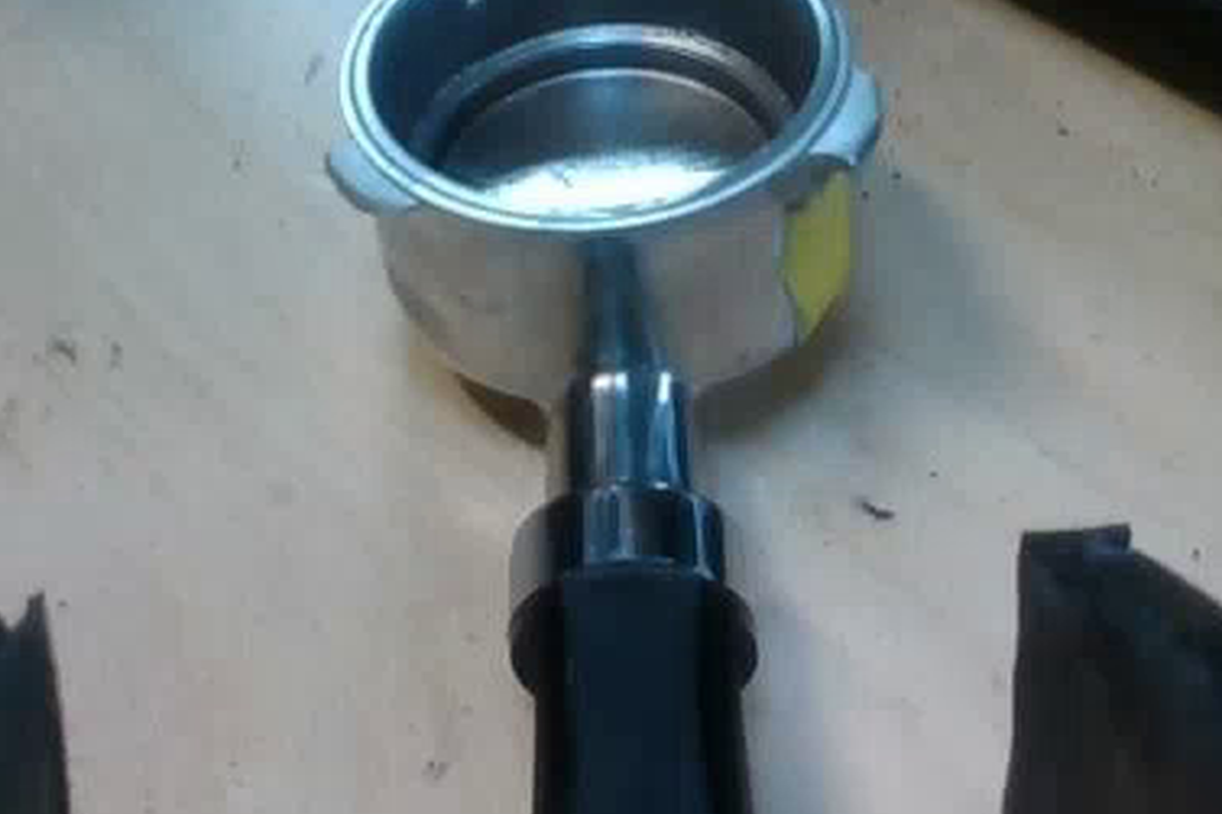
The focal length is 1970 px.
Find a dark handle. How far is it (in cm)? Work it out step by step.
Pixel: (630, 650)
Edges: (536, 794), (747, 788)
Size in pixels = sqrt((747 - 536)^2 + (794 - 788)^2) = 211 px
Real size ≈ 2.0 cm
Depth = focal length * real size / size in pixels = 1970 * 2.0 / 211 = 18.7 cm
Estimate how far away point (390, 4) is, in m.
0.236
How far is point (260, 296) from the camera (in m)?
0.261
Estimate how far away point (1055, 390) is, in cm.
24.4
